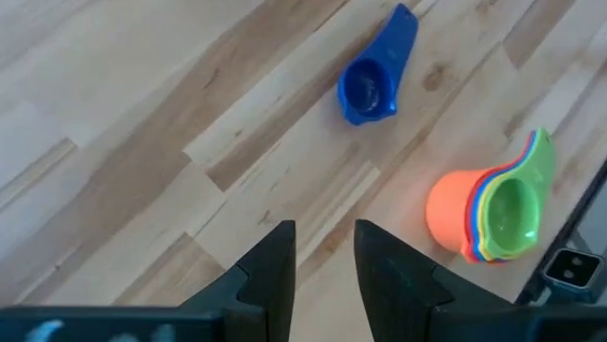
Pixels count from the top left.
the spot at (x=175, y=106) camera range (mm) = 251
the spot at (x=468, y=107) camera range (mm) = 361
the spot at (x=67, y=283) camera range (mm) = 224
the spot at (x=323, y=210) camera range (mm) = 297
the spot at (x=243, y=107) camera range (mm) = 270
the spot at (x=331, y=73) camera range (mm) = 300
